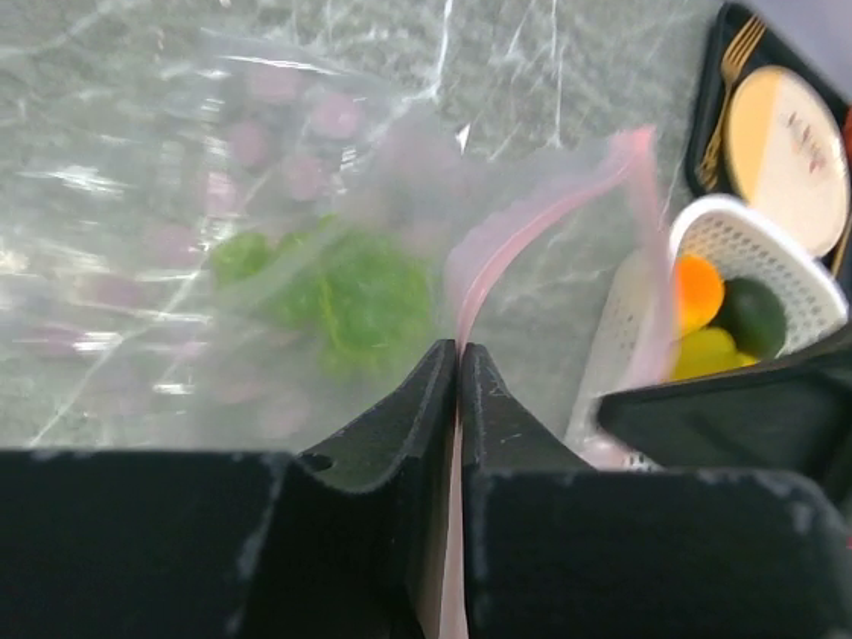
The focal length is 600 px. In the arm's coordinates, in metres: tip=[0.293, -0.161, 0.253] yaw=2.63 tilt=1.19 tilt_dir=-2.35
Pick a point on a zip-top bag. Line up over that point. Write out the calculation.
Zip-top bag: at (291, 207)
Going straight down, the gripper lands at: (249, 390)
Error right in the picture ≈ 0.014 m
Error up in the picture ≈ 0.112 m
Picture right, in the arm's axes = (cos(yaw), sin(yaw)) = (cos(2.63), sin(2.63)) = (-0.872, 0.490)
Picture up, in the arm's axes = (-sin(yaw), cos(yaw)) = (-0.490, -0.872)
Move = error right × picture right + error up × picture up = 0.014 × (-0.872, 0.490) + 0.112 × (-0.490, -0.872) = (-0.067, -0.091) m
Target = tip + move = (0.293, -0.161) + (-0.067, -0.091) = (0.226, -0.252) m
Length of the move = √((-0.067)² + (-0.091)²) = 0.113 m
Lined up before the move (within 0.02 m)? 0.113 ≥ 0.02, so no
